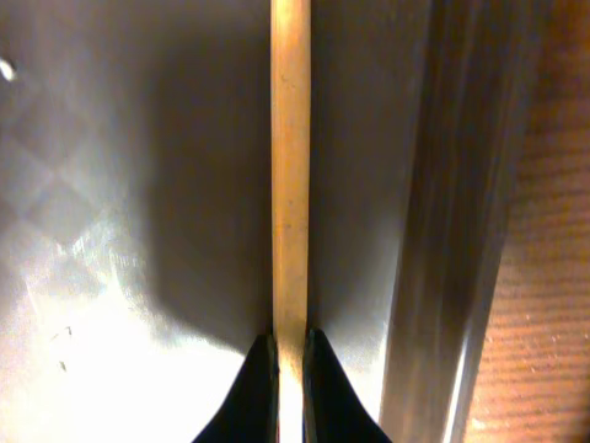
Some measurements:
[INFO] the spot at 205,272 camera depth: 91 mm
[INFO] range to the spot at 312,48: 78 mm
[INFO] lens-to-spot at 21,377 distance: 95 mm
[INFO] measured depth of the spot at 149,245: 88 mm
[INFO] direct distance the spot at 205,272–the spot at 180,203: 17 mm
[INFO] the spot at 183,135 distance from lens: 82 mm
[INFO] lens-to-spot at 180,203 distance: 86 mm
